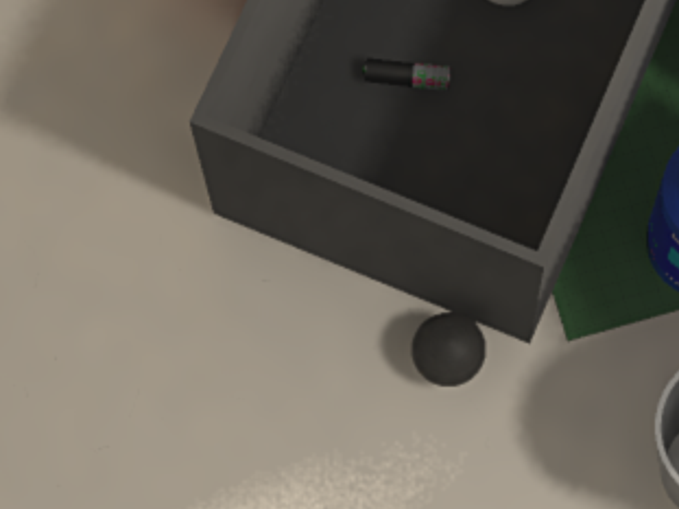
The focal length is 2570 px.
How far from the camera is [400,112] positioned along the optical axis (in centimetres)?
152.4

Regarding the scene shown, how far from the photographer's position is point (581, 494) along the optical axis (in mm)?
1466

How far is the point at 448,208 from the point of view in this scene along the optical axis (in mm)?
1508

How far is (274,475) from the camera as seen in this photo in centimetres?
147.4

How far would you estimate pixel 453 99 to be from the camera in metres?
1.526

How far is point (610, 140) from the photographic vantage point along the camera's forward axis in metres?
1.454

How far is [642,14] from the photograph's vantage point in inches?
53.52
